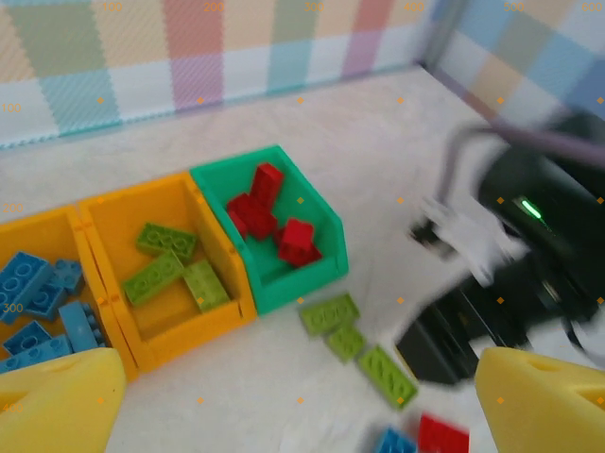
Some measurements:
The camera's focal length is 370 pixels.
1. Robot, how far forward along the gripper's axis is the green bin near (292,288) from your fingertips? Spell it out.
two hundred fifty-nine millimetres
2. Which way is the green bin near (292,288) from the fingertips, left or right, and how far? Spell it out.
left five millimetres
